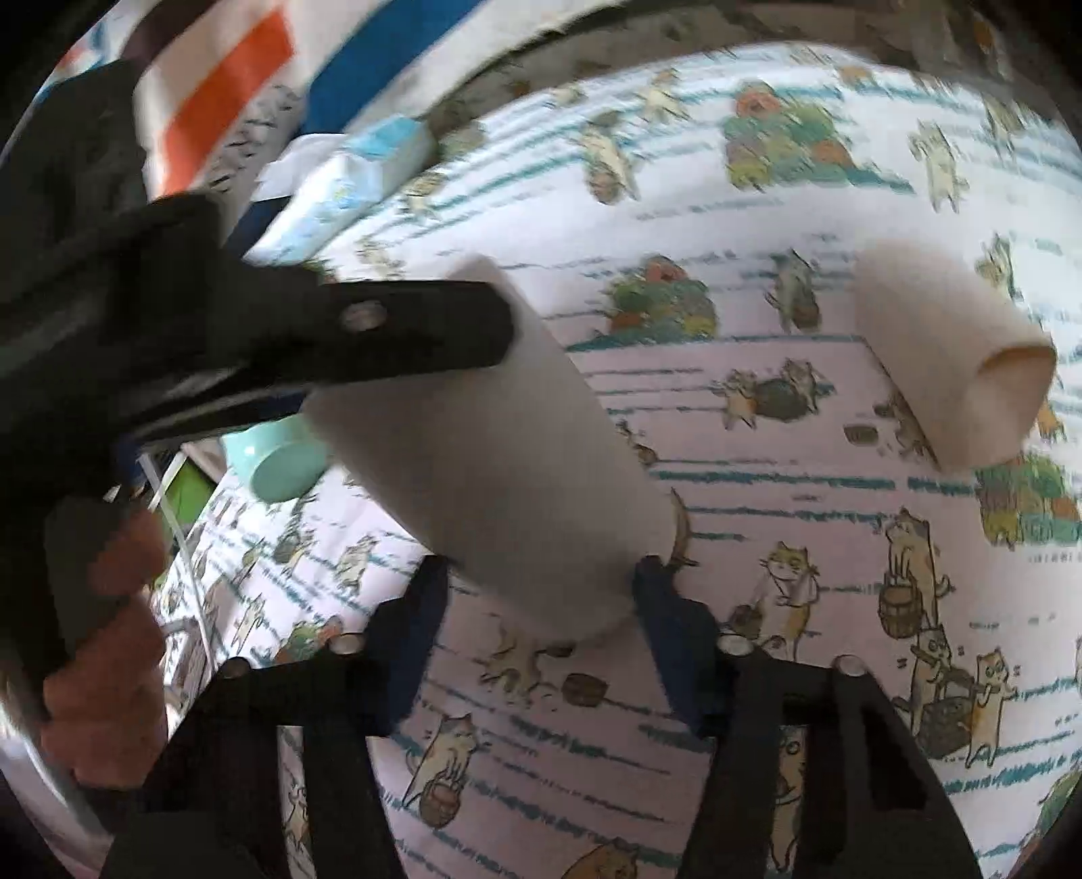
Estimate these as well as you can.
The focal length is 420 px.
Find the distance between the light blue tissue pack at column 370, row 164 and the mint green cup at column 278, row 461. 0.235 metres
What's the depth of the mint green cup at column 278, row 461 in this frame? 0.275 metres
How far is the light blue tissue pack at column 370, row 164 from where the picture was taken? 0.229 metres
